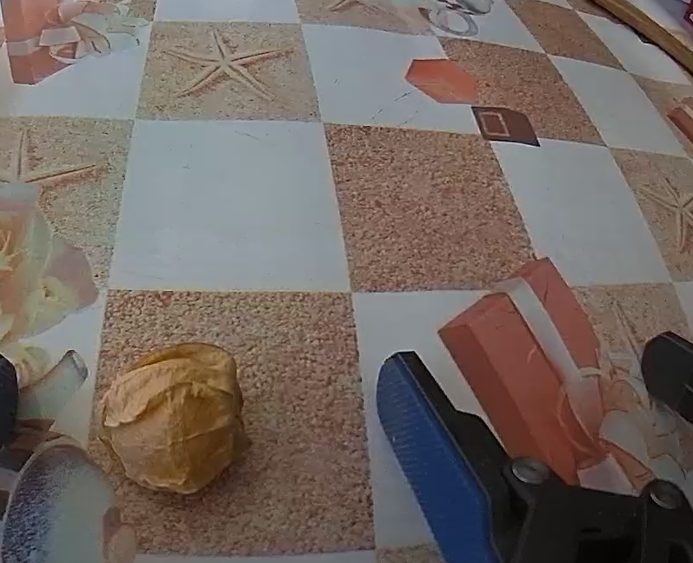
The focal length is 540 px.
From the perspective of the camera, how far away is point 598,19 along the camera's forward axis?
29.2 cm

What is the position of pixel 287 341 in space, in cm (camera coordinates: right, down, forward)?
(-1.4, 1.4, 12.9)

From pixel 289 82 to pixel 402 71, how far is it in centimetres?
4.9

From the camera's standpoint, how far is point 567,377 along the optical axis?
0.465 feet

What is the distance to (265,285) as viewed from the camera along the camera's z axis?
137 mm

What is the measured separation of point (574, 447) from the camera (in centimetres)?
13.0

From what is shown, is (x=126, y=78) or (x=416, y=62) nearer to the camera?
(x=126, y=78)

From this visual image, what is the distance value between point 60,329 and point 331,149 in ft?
0.329

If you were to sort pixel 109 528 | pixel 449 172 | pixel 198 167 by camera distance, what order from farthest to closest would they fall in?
pixel 449 172 > pixel 198 167 > pixel 109 528

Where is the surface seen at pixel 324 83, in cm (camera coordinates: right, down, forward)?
(-0.6, -7.2, 18.9)

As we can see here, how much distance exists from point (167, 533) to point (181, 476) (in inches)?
0.67

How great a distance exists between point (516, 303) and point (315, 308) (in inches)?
2.38

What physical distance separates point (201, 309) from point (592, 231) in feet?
0.443

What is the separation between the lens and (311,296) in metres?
0.138

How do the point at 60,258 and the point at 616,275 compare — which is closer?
the point at 60,258

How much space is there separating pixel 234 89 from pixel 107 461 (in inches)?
5.19

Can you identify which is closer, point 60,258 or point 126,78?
point 60,258

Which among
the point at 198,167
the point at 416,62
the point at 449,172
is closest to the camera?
the point at 198,167

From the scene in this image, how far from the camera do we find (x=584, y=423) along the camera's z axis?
13.5 cm

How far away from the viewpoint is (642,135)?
22.1 cm

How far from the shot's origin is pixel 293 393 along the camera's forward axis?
0.122 metres

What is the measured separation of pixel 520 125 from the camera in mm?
200

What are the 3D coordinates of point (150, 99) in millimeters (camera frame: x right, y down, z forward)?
(-65, -62, 166)
